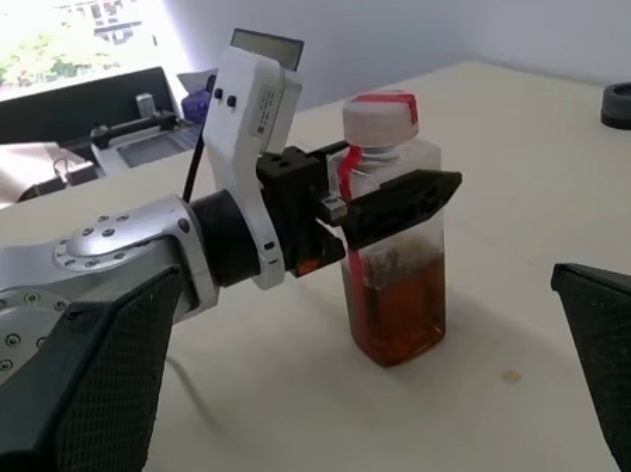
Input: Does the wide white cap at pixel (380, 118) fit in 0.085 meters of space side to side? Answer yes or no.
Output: yes
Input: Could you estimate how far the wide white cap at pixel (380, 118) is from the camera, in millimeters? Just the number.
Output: 258
